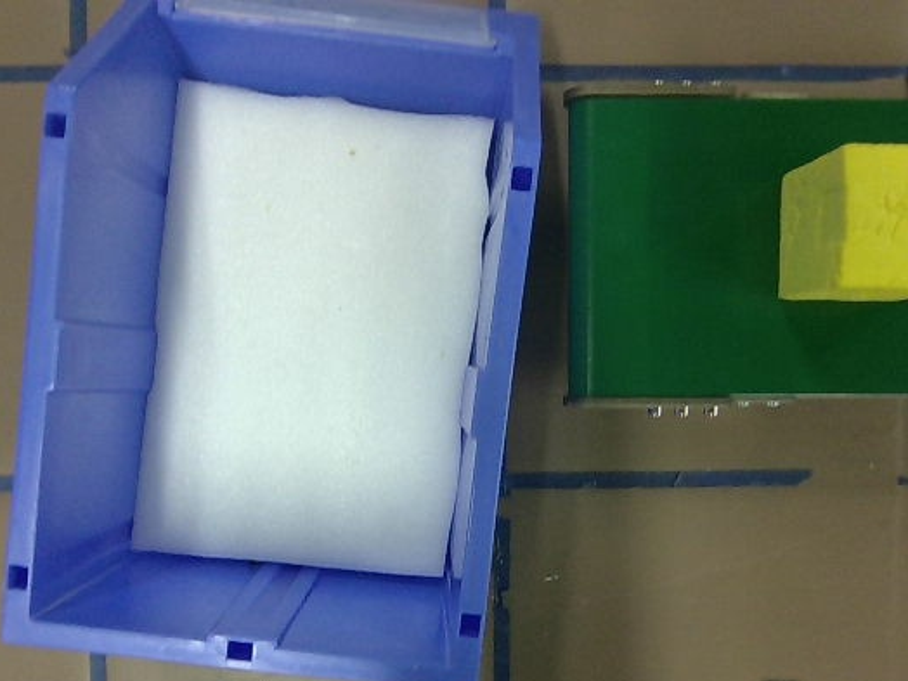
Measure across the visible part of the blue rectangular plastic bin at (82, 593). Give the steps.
True size ≈ 19.9 cm
Opposite edges: (29, 310), (513, 354)
Apparent size = √((513 − 29)² + (354 − 310)²) = 486 px
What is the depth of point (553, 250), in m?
0.462
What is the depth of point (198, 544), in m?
0.435
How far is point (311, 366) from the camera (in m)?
0.433
